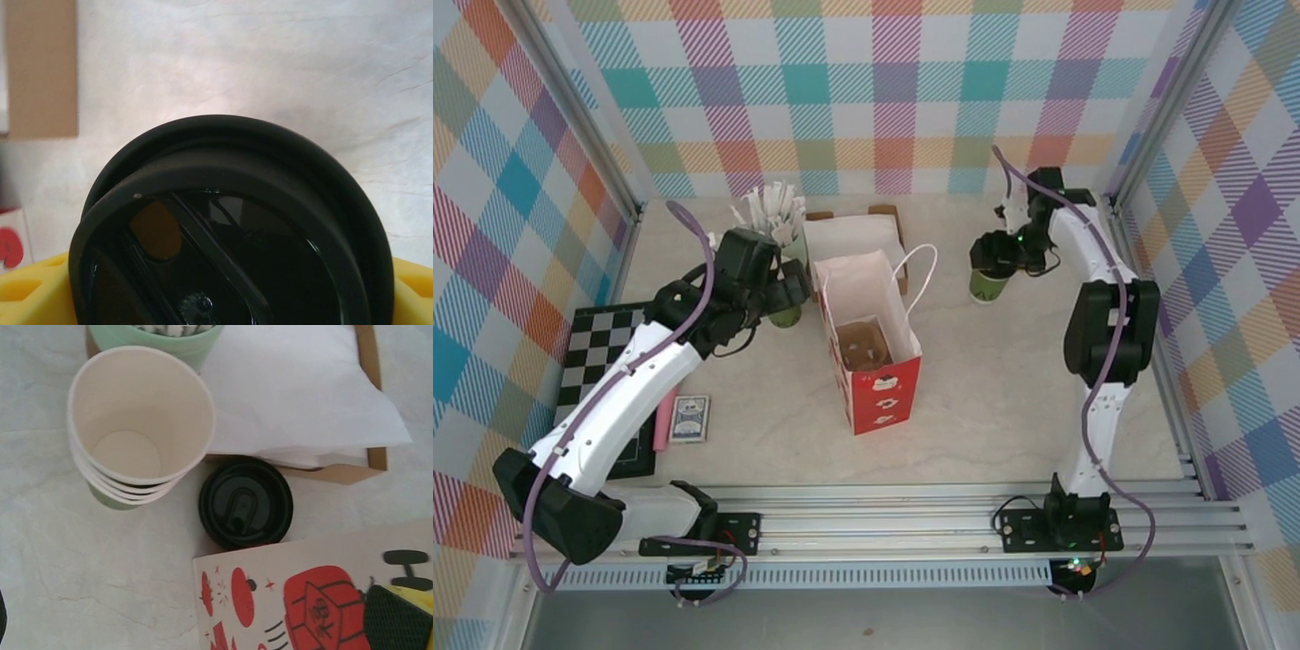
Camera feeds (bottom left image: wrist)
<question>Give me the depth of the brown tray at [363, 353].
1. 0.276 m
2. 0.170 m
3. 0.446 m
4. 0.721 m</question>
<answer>3</answer>
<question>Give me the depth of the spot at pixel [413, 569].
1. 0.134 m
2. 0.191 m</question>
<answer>1</answer>
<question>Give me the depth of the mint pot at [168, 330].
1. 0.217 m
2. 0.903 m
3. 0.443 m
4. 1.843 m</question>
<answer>1</answer>
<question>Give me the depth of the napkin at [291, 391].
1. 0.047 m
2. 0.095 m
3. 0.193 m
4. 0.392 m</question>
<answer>4</answer>
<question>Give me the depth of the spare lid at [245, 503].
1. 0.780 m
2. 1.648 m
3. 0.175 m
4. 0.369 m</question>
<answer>4</answer>
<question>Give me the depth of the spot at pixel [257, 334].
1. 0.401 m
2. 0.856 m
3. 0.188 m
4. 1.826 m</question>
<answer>1</answer>
